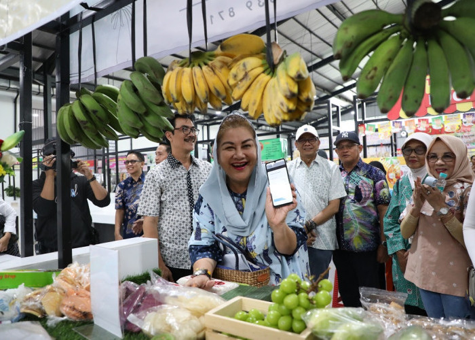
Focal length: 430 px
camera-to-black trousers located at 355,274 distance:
8.8 feet.
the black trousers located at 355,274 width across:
1.1 feet.
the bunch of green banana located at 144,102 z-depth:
4.3 feet.
